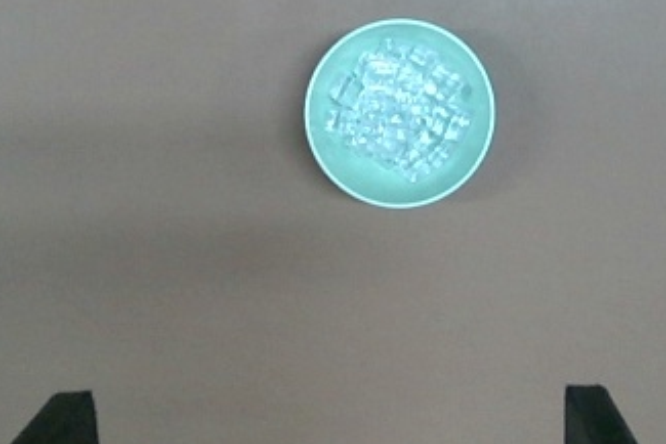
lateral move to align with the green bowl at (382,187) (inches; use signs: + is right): 0.5
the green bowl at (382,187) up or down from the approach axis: down
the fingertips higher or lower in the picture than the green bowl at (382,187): lower
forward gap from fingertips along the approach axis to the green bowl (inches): 16.7
